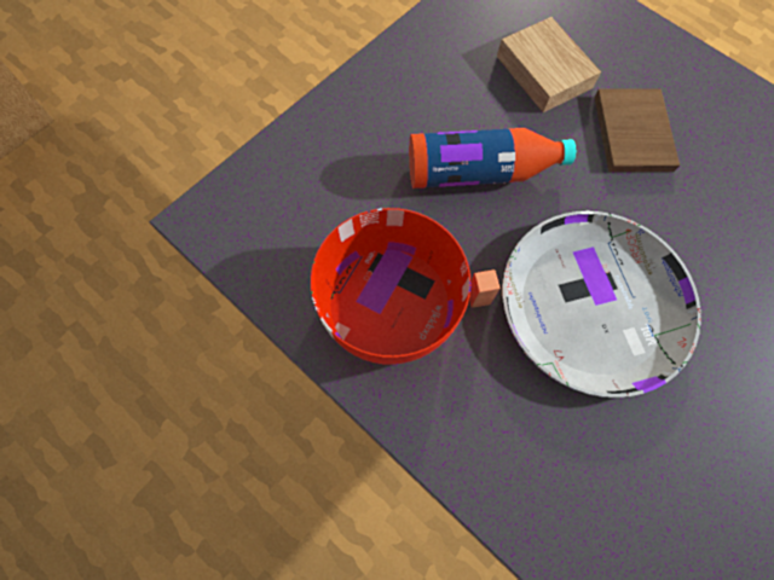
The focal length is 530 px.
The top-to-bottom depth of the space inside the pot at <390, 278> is 0.078 metres.
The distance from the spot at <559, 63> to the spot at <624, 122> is 0.116 metres.
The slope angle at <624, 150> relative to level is 0°.
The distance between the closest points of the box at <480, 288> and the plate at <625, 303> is 0.009 metres.
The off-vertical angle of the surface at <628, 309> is 90°.
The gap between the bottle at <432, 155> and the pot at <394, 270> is 0.066 metres.
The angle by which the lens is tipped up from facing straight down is 20°.
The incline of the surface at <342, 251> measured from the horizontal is 79°.
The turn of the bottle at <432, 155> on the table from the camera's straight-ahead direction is 83°.
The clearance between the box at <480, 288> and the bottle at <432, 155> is 0.125 metres.
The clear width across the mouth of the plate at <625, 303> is 0.213 metres.
